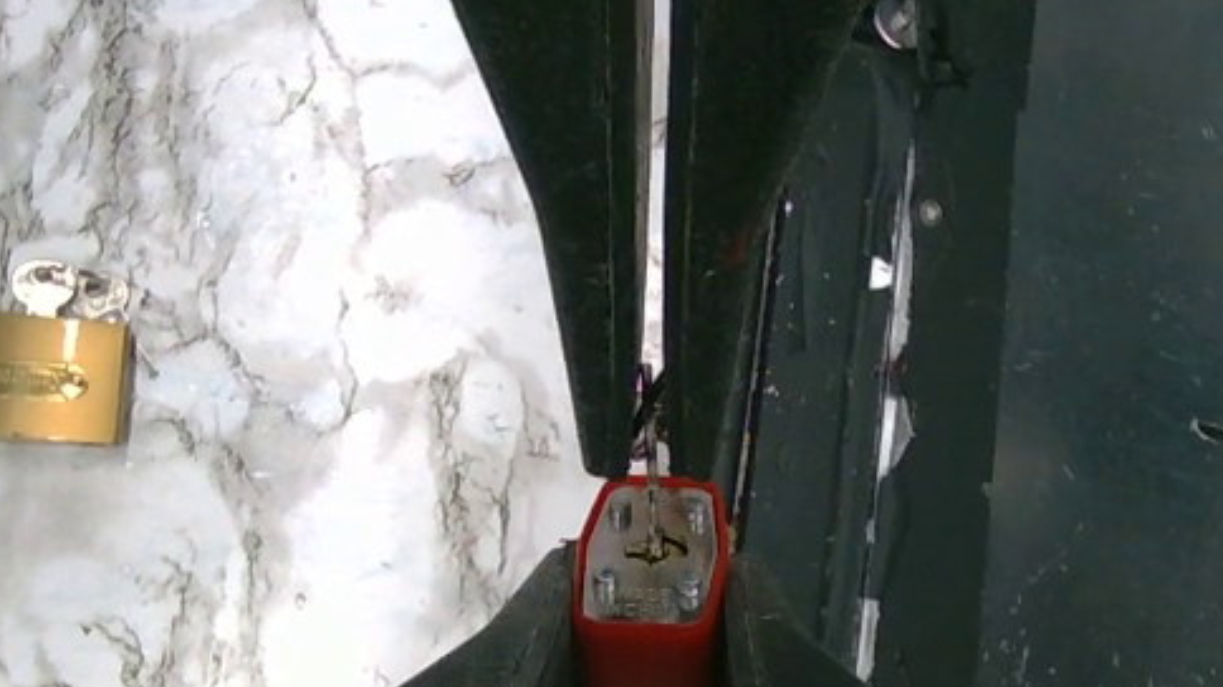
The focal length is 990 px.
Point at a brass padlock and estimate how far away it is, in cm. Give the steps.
Pixel: (24, 377)
Opposite edges: (32, 437), (38, 316)
Span in the image = sqrt((38 - 32)**2 + (437 - 316)**2) = 121 px
True span ~ 4.4 cm
Distance from the camera = focal length * true span / span in the image = 990 * 4.4 / 121 = 36.0 cm
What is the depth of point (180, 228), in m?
0.382
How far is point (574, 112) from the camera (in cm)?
8.3
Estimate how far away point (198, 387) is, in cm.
37.8
